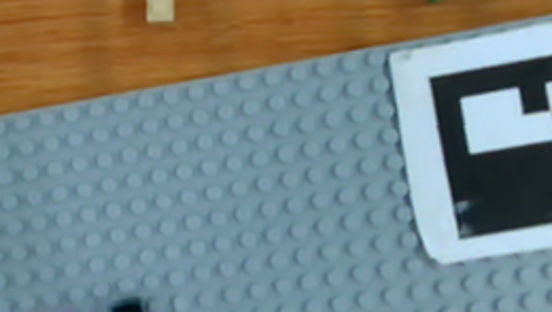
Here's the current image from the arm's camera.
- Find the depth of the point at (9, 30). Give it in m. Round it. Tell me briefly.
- Estimated at 0.30 metres.
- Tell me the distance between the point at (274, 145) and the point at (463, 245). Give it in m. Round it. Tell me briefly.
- 0.06 metres
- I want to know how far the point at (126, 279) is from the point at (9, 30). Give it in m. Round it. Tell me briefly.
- About 0.09 metres apart.
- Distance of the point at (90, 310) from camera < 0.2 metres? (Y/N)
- N
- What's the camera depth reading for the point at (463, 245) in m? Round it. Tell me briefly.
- Close to 0.31 metres.
